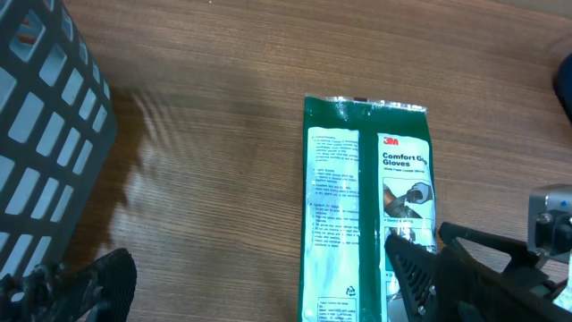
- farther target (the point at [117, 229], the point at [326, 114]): the point at [326, 114]
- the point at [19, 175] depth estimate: 157 mm
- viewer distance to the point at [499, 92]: 351 mm
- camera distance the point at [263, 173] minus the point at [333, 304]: 44 mm
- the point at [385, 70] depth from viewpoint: 343 mm
